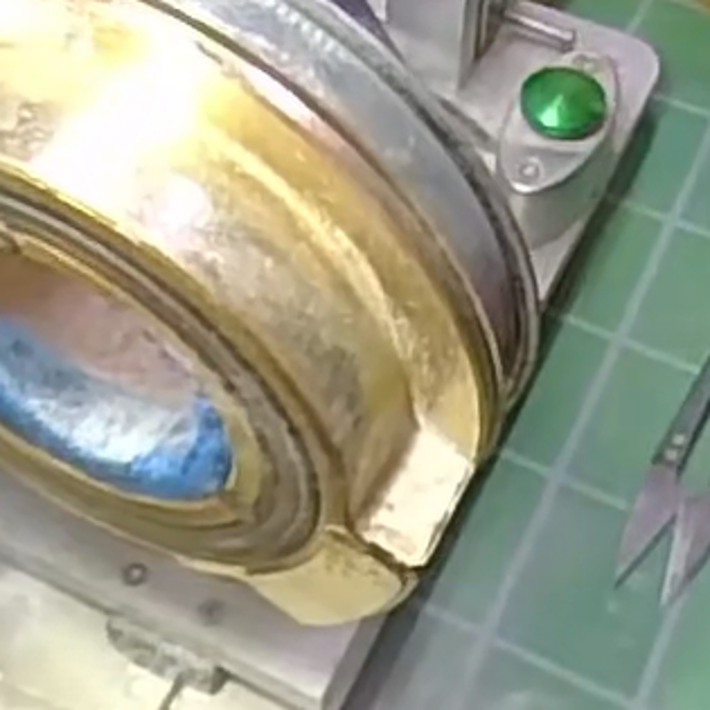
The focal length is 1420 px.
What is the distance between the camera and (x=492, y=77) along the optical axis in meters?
0.431

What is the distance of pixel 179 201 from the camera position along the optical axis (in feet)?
0.602

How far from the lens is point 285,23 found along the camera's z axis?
0.188m

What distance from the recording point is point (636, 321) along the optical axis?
0.406 metres

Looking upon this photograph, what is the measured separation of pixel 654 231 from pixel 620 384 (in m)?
0.056

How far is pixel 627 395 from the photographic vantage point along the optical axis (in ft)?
1.288

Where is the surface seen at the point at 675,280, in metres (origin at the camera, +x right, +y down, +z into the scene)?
(0.093, -0.022, 0.413)

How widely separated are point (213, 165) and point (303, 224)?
15mm

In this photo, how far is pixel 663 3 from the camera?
0.469 m

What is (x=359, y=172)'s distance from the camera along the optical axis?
0.184 meters

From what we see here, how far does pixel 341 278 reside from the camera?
0.196 m

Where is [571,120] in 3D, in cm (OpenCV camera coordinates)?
(5.8, -6.3, 37.8)

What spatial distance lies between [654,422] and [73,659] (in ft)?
0.536

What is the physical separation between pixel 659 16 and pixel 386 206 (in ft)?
1.033

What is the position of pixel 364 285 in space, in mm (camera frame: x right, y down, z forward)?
(1, -10, 199)

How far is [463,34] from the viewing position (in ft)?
1.364

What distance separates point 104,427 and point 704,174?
252mm
